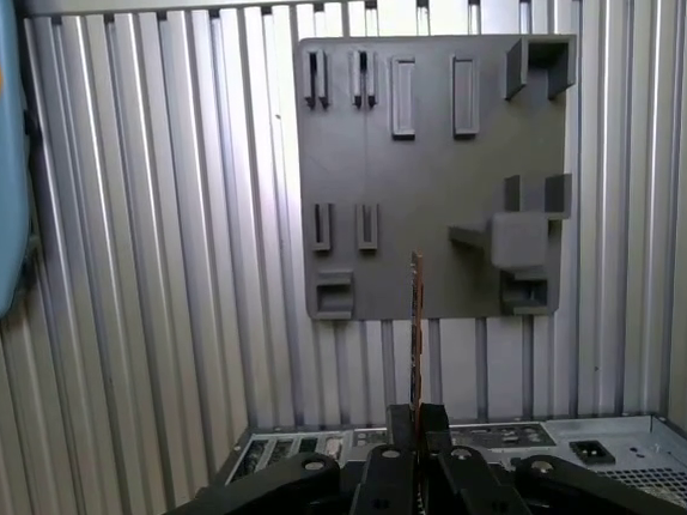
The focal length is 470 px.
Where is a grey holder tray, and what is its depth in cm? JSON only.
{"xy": [431, 137], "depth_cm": 36.4}
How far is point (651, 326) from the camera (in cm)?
39.6
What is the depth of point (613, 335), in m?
0.397
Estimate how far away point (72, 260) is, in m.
0.382
